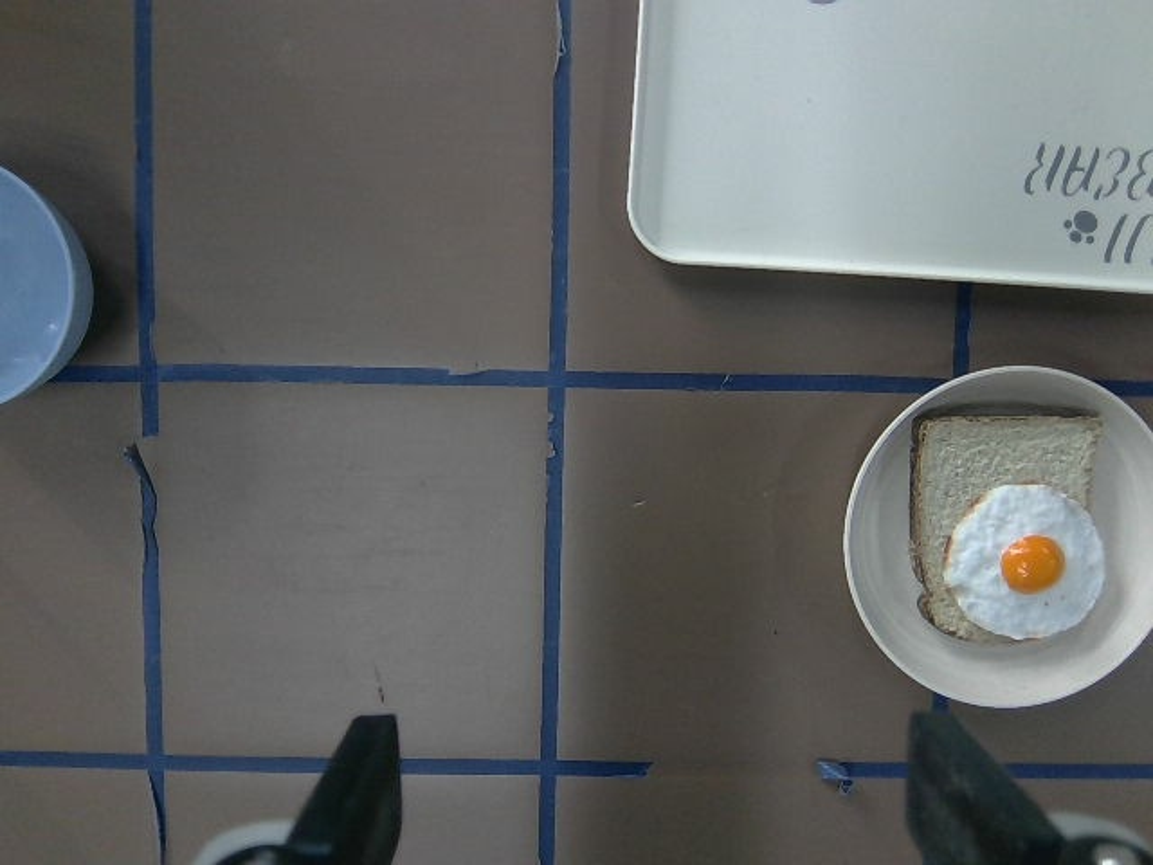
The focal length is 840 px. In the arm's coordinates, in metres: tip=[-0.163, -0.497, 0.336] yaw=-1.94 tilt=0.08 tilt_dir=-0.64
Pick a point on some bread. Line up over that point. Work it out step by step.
Bread: at (966, 455)
Where the gripper would land: (594, 514)
Gap right in the picture ≈ 0.213 m
Gap up in the picture ≈ 0.032 m
Picture right, in the arm's axes = (cos(yaw), sin(yaw)) = (cos(-1.94), sin(-1.94)) = (-0.361, -0.933)
Picture up, in the arm's axes = (-sin(yaw), cos(yaw)) = (0.933, -0.361)
Move = gap right * picture right + gap up * picture up = 0.213 * (-0.361, -0.933) + 0.032 * (0.933, -0.361) = (-0.047, -0.210) m
Target = tip + move = (-0.163, -0.497) + (-0.047, -0.210) = (-0.210, -0.707) m
Distance to move = sqrt((-0.047)^2 + (-0.210)^2) = 0.215 m
Already lined up (within 0.02 m)? 0.215 >= 0.02, so no
